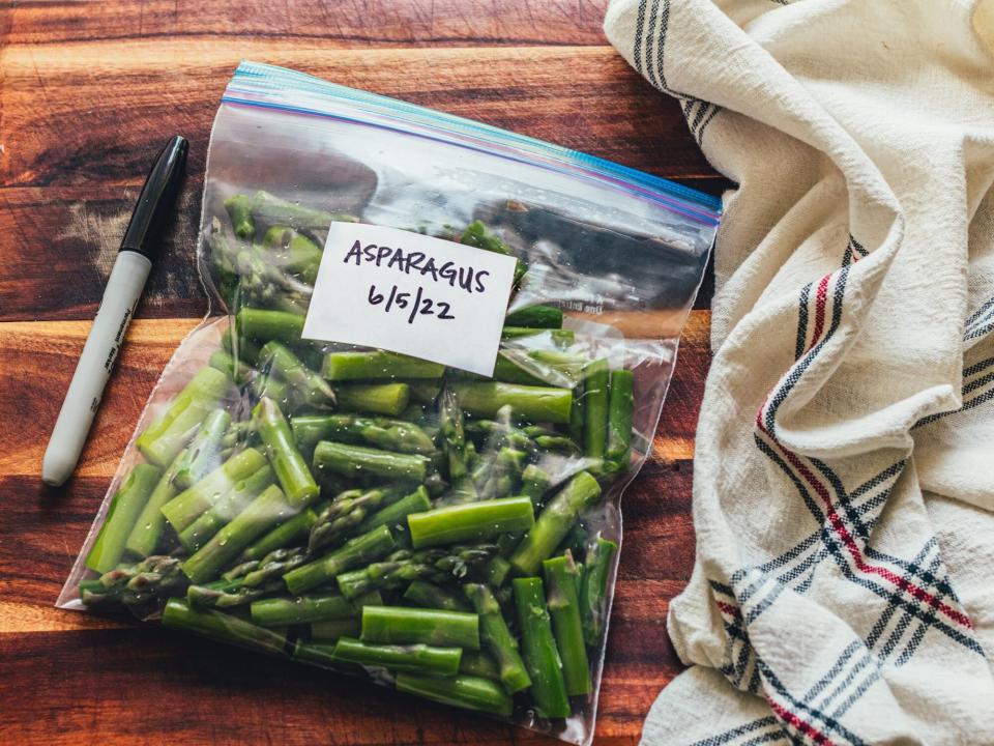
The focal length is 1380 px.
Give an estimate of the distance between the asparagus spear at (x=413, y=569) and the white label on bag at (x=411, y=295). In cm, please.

9.6

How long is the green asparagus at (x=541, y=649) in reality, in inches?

1.9

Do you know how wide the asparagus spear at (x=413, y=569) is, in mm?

10

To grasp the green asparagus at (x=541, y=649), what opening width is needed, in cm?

1.1

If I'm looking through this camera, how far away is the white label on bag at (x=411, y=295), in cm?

48.7

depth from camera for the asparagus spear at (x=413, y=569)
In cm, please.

46.2

